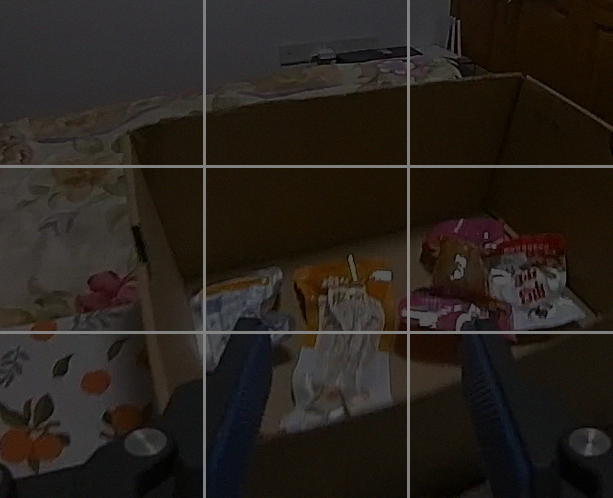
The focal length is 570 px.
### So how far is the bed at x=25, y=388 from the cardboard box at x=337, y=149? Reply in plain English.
27.0cm

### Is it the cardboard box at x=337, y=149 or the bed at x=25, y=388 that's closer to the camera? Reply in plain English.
The bed is nearer the lens.

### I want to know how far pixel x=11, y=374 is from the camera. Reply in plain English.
The camera is 33.8cm from pixel x=11, y=374.

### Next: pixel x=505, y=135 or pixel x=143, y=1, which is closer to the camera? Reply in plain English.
The closer one is pixel x=505, y=135.

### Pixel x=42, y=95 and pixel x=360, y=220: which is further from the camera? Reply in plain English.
My answer is pixel x=42, y=95.

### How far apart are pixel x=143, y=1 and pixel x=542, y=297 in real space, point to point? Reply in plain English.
The distance is about 186.3cm.

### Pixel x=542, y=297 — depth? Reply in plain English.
That's 36.4cm.

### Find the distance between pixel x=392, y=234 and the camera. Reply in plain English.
Somewhere near 45.0cm.

